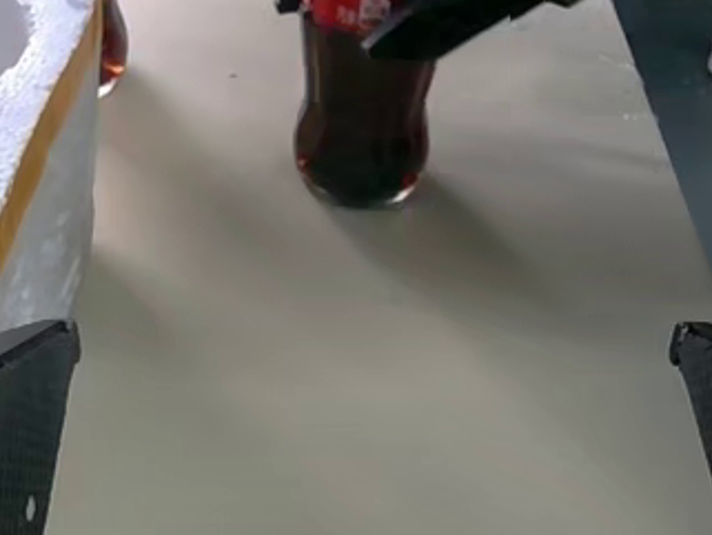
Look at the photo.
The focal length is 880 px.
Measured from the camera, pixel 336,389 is 11.0 inches away.
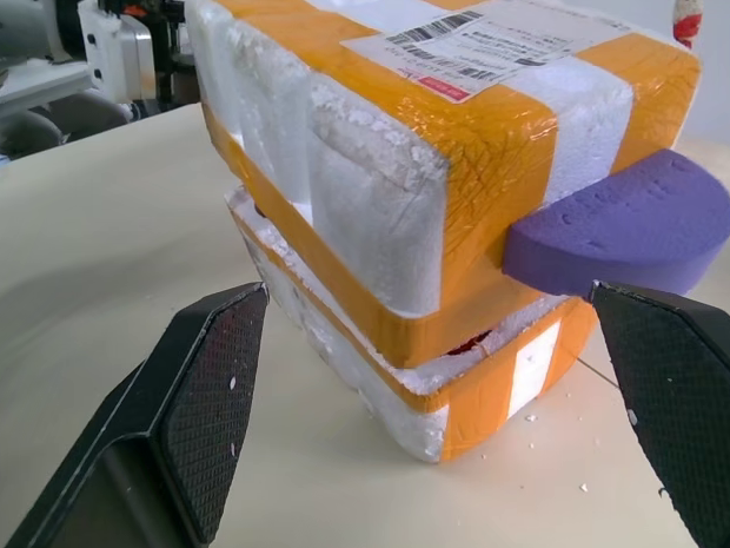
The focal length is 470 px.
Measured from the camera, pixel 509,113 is 4.6 inches away.
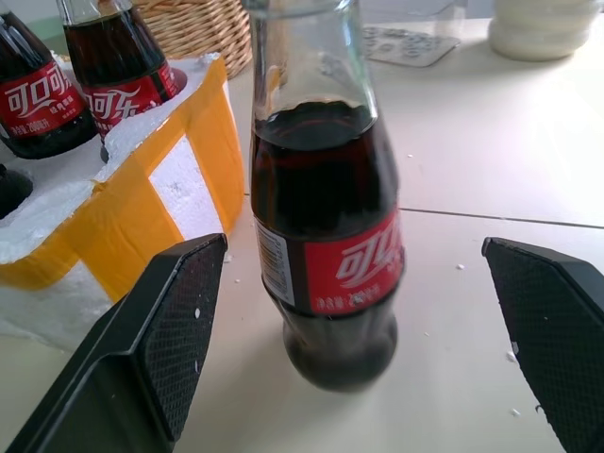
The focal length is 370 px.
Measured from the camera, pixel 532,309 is 3.2 inches away.
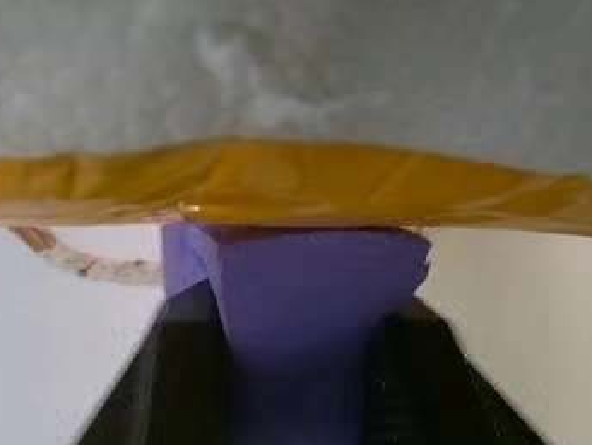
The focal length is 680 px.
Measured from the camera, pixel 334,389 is 3.2 inches away.
